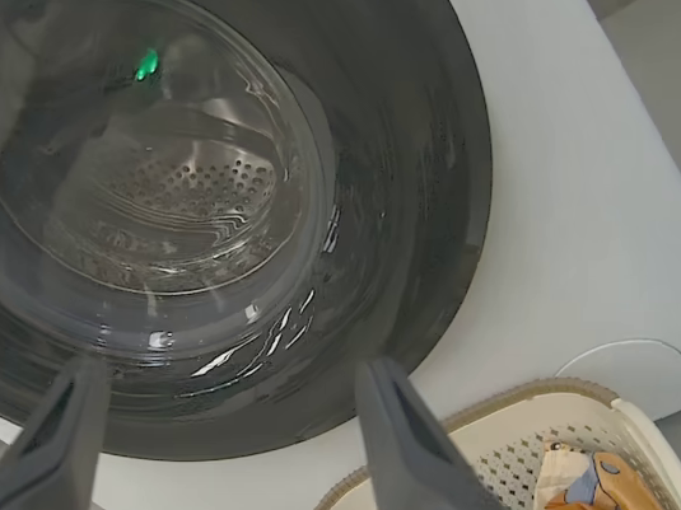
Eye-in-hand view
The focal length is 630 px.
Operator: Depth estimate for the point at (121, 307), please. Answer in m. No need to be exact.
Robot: 0.50 m or so.
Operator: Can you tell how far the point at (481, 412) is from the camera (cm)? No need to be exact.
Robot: Depth: 54 cm.
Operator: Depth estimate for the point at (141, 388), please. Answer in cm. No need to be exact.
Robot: Estimated at 49 cm.
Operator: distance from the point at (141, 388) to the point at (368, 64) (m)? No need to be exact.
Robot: It comes to 0.31 m.
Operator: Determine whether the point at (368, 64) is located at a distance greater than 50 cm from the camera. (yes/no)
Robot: No.
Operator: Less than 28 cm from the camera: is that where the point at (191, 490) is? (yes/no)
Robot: No.
